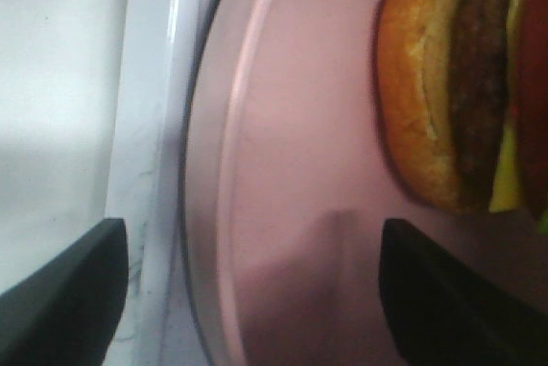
Q1. Would the jaws have to travel up or down in the wrist-cam image to be aimed directly at the burger?
A1. up

Q2. Is the tool tip left of the burger?
A2. yes

Q3. lateral offset of the pink round plate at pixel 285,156 from the gripper fingers (centimetres)?
A3. right by 0.8 centimetres

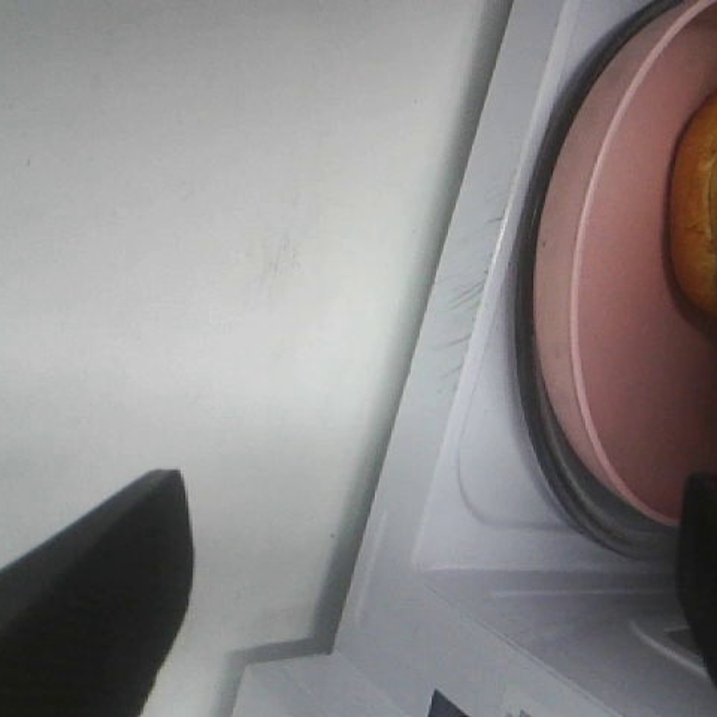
Q4. Is the tool tip left of the plate at pixel 631,344?
A4. yes

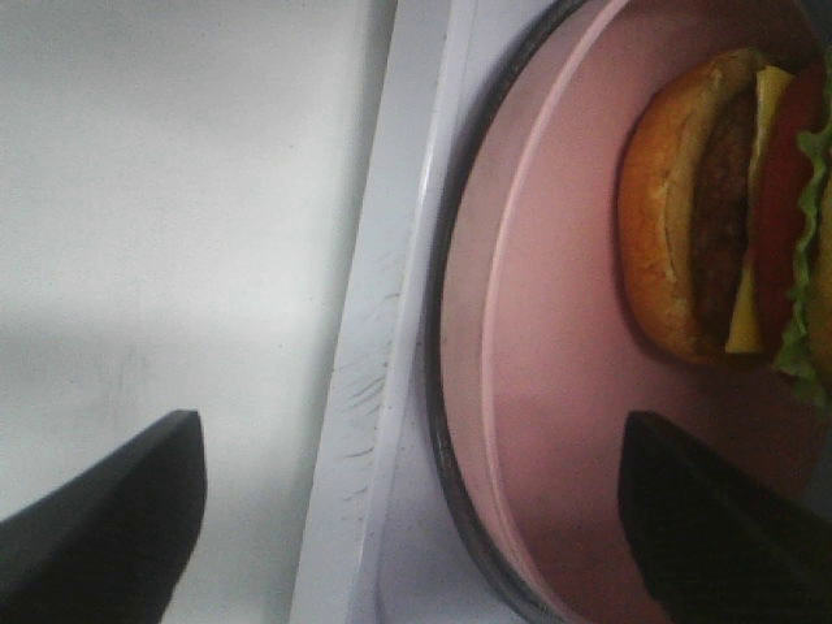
Q5. Is the tool tip left of the round pale pink plate at pixel 545,390?
A5. yes

